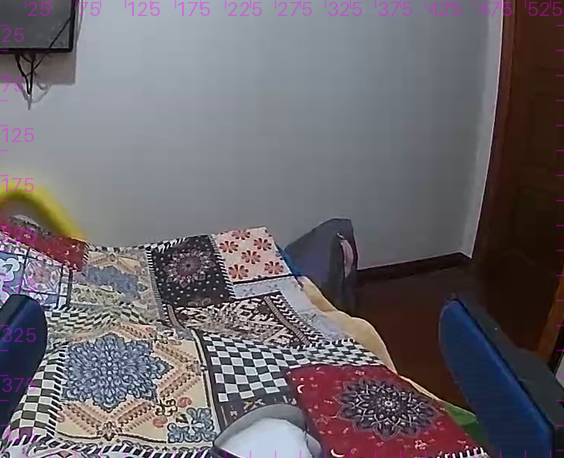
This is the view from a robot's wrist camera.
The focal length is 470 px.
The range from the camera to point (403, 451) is 43 centimeters.
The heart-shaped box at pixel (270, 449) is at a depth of 41 centimeters.
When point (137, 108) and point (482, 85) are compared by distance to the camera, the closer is point (137, 108).
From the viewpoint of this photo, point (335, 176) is 191 centimeters away.
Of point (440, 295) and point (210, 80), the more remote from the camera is point (440, 295).
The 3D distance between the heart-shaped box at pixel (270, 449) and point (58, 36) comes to 132 centimeters.
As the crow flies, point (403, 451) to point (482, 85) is 211 centimeters.
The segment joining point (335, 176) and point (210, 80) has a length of 65 centimeters.
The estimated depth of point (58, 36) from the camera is 124 centimeters.
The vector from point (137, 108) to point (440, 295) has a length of 155 centimeters.
